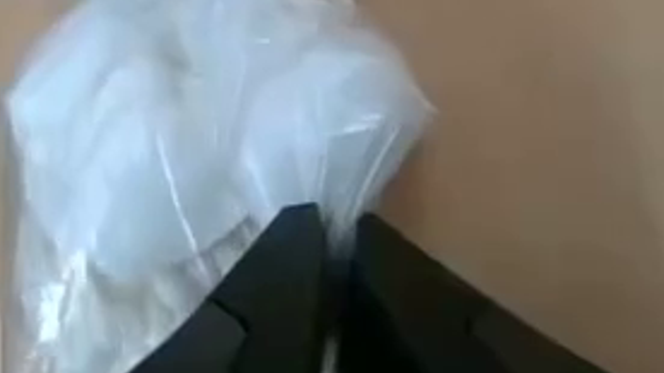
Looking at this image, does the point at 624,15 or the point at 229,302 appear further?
the point at 624,15

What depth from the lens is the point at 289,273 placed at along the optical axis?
84 mm

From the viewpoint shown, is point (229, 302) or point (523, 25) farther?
point (523, 25)

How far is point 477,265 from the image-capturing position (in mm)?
125

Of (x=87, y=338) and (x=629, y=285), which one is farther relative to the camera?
(x=87, y=338)

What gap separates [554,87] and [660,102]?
1.5cm

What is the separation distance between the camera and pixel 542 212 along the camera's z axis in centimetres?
12.2

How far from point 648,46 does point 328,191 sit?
0.172 ft

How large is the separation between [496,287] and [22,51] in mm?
128

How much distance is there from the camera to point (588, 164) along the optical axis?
0.396 feet

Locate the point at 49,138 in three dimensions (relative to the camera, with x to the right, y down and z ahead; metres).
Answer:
(-0.054, -0.009, 0.145)

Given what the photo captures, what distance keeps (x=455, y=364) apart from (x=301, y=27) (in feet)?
0.241

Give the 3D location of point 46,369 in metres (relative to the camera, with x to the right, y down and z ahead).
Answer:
(-0.053, 0.034, 0.144)

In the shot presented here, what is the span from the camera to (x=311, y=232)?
9.6cm

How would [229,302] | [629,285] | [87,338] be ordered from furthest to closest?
1. [87,338]
2. [629,285]
3. [229,302]

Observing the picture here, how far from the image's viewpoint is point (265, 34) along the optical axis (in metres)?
0.128

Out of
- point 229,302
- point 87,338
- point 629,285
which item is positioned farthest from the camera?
point 87,338

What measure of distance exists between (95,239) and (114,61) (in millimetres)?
33

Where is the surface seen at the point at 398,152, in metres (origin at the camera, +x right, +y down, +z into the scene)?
(0.010, -0.005, 0.121)

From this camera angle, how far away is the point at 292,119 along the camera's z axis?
12.0 centimetres

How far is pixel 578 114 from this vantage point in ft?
0.402

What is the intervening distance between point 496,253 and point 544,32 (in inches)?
1.42

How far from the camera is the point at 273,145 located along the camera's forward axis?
0.120 meters
